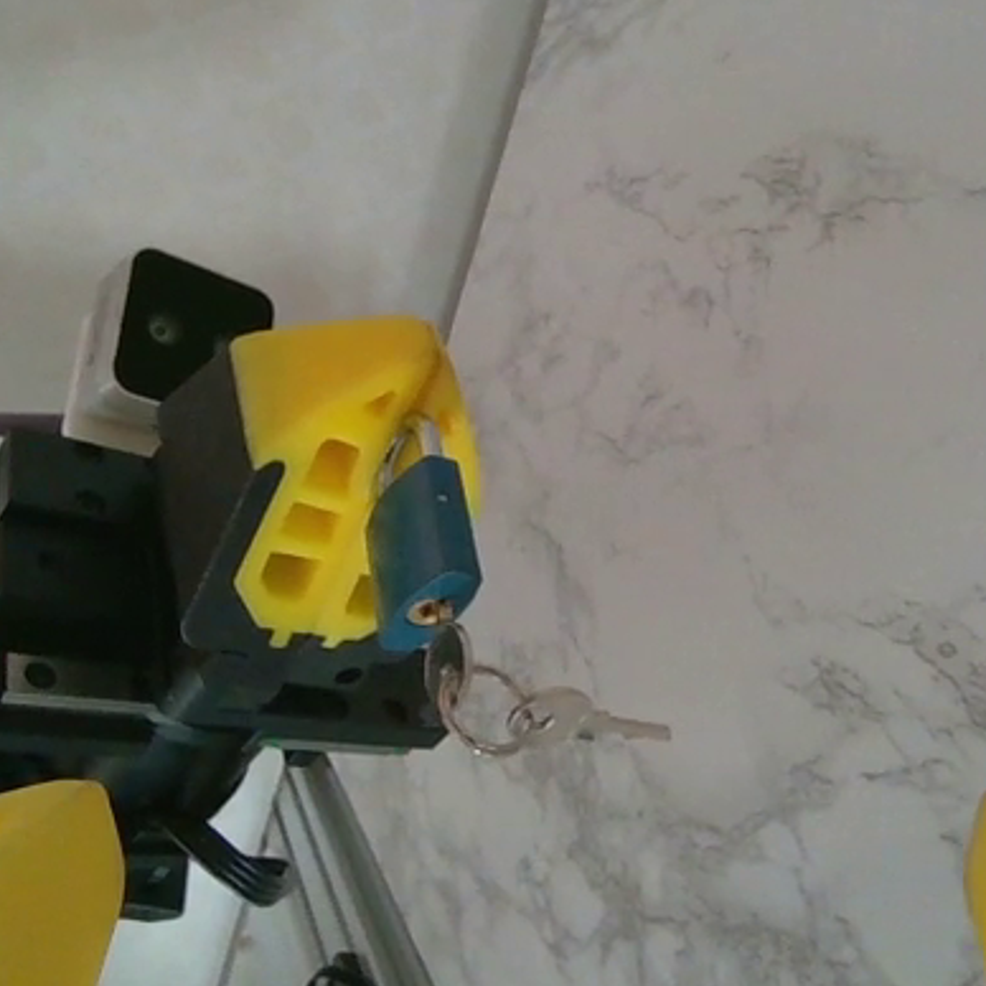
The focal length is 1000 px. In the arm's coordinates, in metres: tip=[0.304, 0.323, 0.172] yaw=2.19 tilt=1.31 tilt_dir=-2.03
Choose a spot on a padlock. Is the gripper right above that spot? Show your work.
Padlock: pixel (420, 532)
Where the gripper would land: right of the picture
Gap right in the picture ≈ -0.053 m
Gap up in the picture ≈ 0.060 m
Picture right, in the arm's axes = (cos(yaw), sin(yaw)) = (cos(2.19), sin(2.19)) = (-0.580, 0.814)
Picture up, in the arm's axes = (-sin(yaw), cos(yaw)) = (-0.814, -0.580)
Move = gap right × picture right + gap up × picture up = -0.053 × (-0.580, 0.814) + 0.060 × (-0.814, -0.580) = (-0.018, -0.078) m
New position = tip + move = (0.304, 0.323) + (-0.018, -0.078) = (0.286, 0.245) m
Length of the move = √((-0.018)² + (-0.078)²) = 0.080 m
Lined up (within 0.02 m)? 0.080 ≥ 0.02, so no
